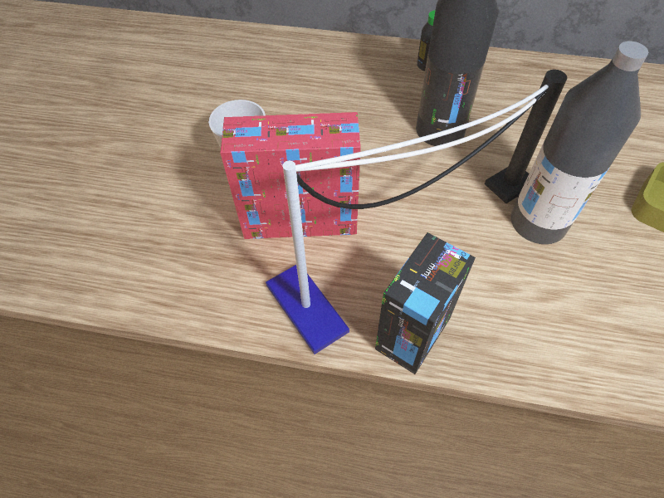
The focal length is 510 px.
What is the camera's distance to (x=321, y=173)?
67.7 centimetres

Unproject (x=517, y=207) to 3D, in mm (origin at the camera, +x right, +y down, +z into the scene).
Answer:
(283, -64, 782)

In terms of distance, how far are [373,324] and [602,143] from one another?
36.7cm

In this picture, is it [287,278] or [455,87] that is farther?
[455,87]

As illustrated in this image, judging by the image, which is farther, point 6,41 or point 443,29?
point 6,41

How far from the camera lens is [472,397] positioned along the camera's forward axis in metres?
0.68

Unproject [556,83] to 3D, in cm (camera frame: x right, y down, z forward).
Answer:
(28.9, -21.3, 66.0)

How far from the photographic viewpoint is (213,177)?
34.21 inches

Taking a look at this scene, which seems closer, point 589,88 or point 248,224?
point 589,88

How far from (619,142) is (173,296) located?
2.033 ft

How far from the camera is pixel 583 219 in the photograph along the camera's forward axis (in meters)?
0.81

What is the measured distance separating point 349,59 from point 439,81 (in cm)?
30.1

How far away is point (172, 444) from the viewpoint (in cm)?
135.2

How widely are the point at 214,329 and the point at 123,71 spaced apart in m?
0.61

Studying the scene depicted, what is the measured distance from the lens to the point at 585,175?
65.3 centimetres

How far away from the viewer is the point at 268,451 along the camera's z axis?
1338mm

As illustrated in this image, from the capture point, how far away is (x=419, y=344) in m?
0.60
